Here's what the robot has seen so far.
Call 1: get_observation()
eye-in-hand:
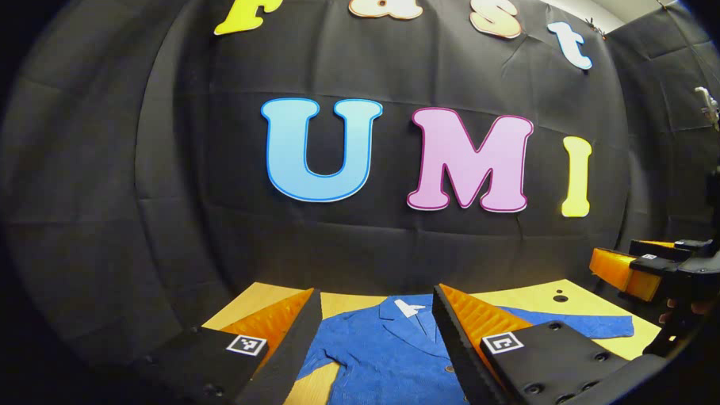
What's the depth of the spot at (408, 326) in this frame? About 530 millimetres.
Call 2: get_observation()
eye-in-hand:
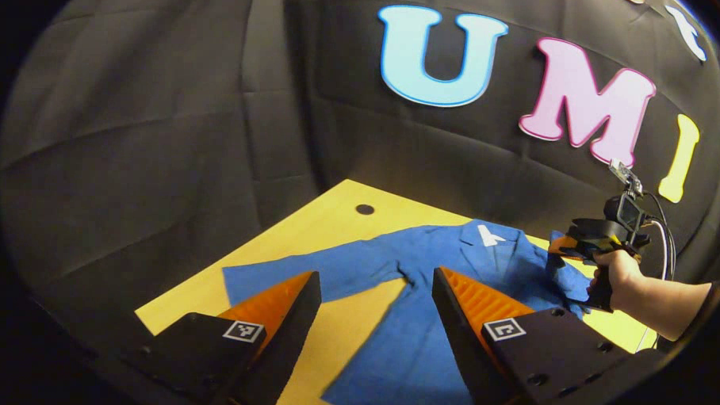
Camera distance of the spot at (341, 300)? Roughly 410 millimetres.
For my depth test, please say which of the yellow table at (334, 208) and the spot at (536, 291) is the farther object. Probably the yellow table at (334, 208).
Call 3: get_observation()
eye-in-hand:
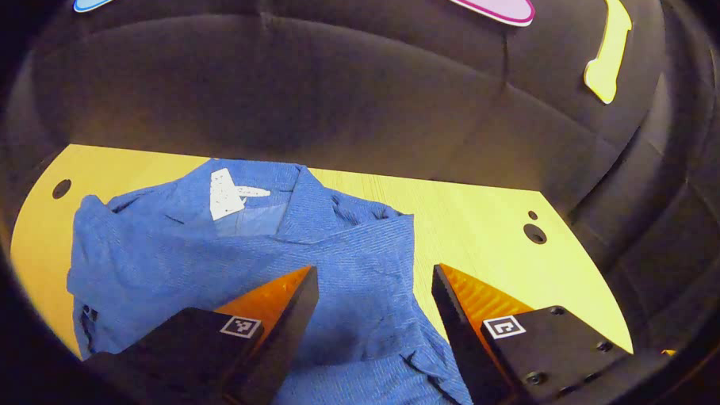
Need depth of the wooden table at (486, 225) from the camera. About 380 millimetres.
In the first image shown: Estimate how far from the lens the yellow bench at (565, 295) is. Its depth is about 575 millimetres.
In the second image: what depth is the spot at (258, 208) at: That's 928 millimetres.
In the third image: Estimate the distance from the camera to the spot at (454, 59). The camera is 250 millimetres from the spot at (454, 59).
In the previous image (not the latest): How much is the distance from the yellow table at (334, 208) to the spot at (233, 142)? It's about 444 millimetres.
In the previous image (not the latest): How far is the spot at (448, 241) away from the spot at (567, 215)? Straight line: 393 millimetres.
